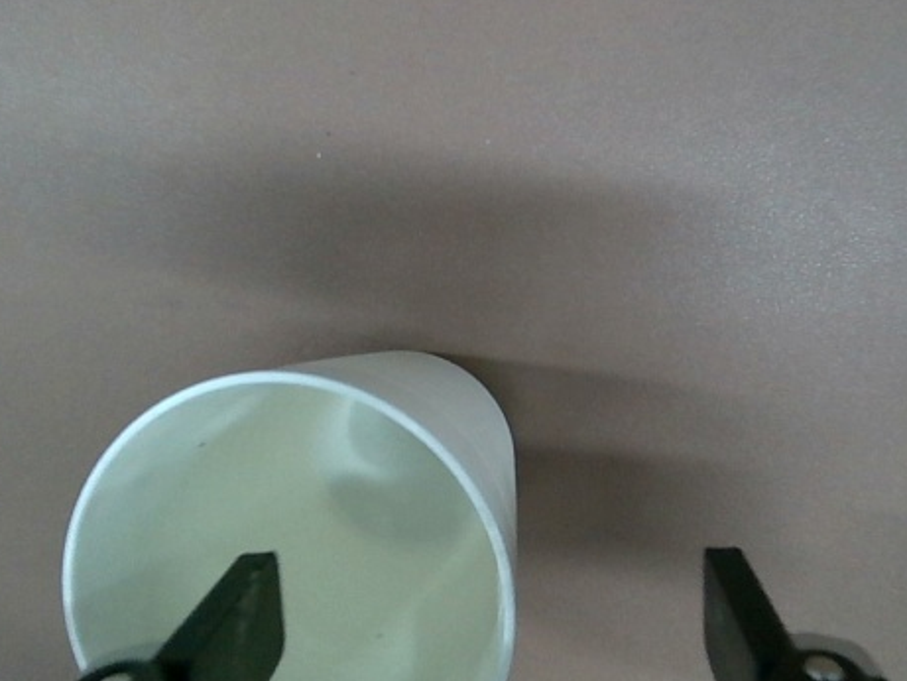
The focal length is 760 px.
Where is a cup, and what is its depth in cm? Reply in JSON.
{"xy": [364, 469], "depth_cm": 20.0}
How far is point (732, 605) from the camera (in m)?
0.125
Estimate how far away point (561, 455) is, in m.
0.196
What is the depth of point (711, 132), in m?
0.185
